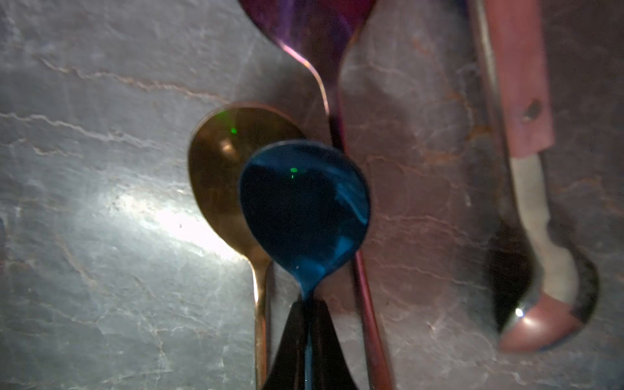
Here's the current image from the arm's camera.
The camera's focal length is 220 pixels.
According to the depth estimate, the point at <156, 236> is 8.6 centimetres from the camera.
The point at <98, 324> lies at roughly 9.8 centimetres from the camera.
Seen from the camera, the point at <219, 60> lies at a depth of 6.8 centimetres.
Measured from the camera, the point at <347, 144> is 7.7 centimetres away.
